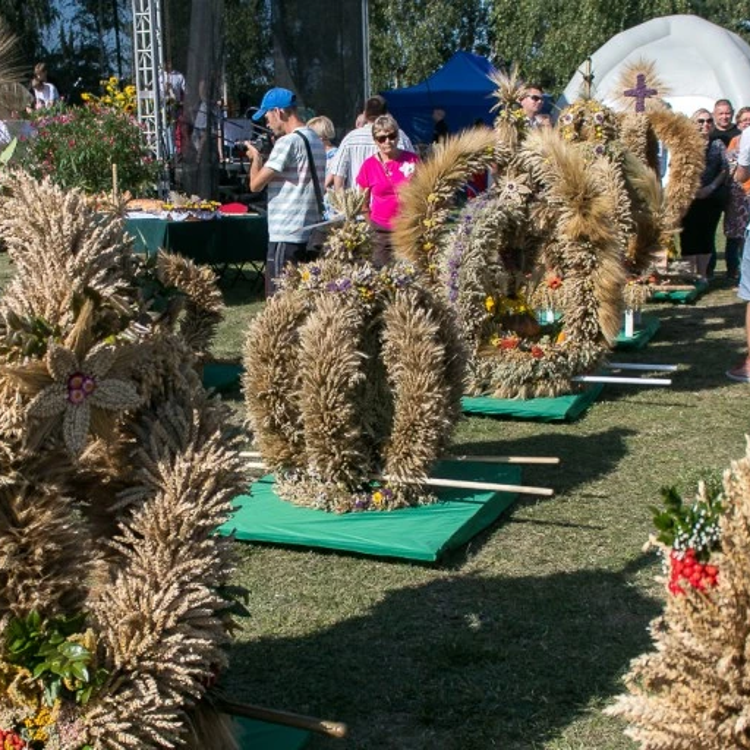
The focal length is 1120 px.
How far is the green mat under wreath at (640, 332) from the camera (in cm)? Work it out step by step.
Endpoints: (615, 349), (658, 317)
Real size ~ 43.4 cm
Size in the image = sqrt((658 - 615)**2 + (349 - 317)**2) = 54 px
Distance = focal length * real size / size in the image = 1120 * 43.4 / 54 = 900.1 cm
